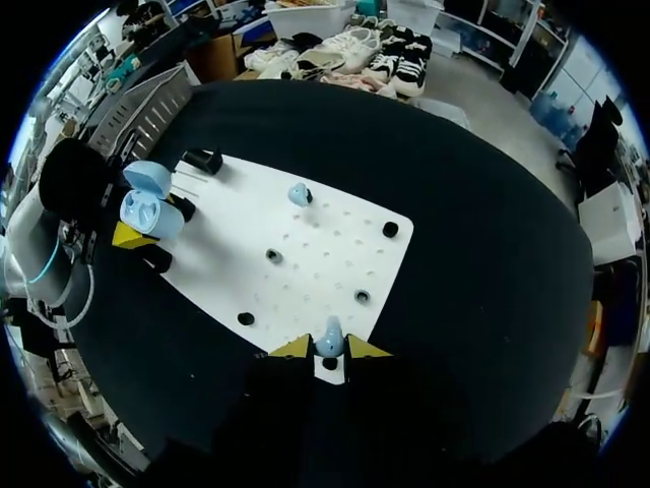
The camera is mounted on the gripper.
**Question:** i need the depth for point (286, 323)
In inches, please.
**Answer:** roughly 6.7 in

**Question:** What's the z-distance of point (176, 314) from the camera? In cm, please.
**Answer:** roughly 18.9 cm

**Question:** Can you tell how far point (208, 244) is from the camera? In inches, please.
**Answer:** roughly 7.5 in

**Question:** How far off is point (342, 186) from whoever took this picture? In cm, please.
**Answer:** roughly 20.0 cm

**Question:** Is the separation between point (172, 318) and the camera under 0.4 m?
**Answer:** yes

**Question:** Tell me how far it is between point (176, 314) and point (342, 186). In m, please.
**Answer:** roughly 0.228 m

